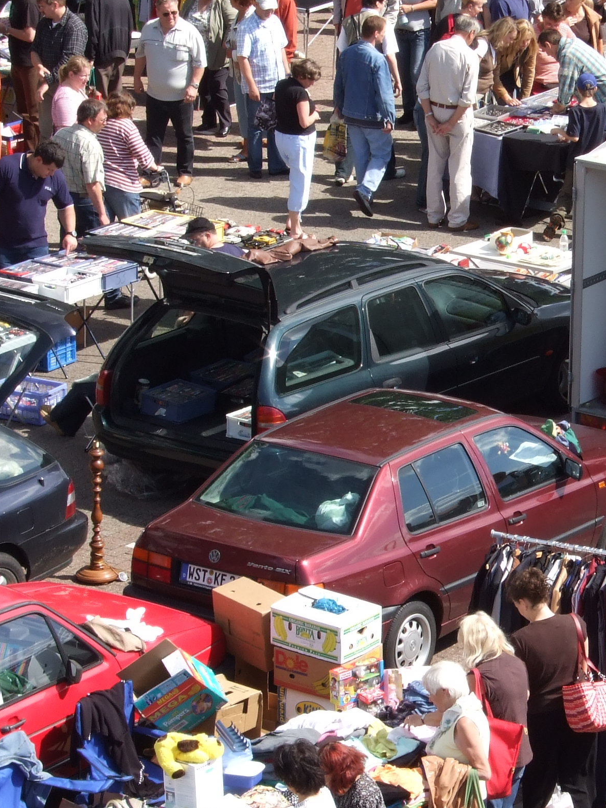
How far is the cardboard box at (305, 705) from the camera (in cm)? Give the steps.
Endpoints: (279, 704), (333, 705)
Physical span: about 28.8 cm
Span in pixels = sqrt((333 - 279)^2 + (705 - 704)^2) = 54 px
Focal length: about 3670 px
Distance = focal length * physical span / span in pixels = 3670 * 28.8 / 54 = 1957.3 cm
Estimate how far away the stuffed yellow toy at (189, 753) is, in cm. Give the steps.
Endpoints: (154, 751), (223, 751)
Physical span: about 31.8 cm
Span in pixels = 223 - 154 = 69 px
Distance = focal length * physical span / span in pixels = 3670 * 31.8 / 69 = 1691.4 cm
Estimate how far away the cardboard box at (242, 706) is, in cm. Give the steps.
Endpoints: (219, 675), (260, 734)
Physical span: about 37.5 cm
Span in pixels = sqrt((260 - 219)^2 + (734 - 675)^2) = 72 px
Distance = focal length * physical span / span in pixels = 3670 * 37.5 / 72 = 1911.5 cm
